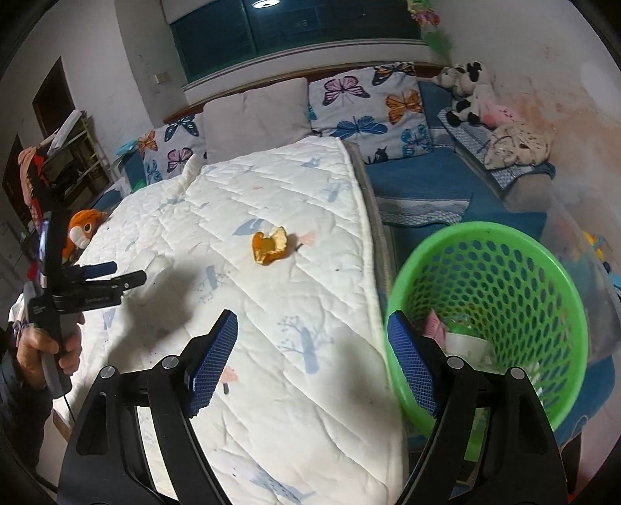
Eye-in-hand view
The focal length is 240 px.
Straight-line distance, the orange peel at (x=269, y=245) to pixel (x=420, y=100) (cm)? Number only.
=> 114.4
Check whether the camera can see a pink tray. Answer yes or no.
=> No.
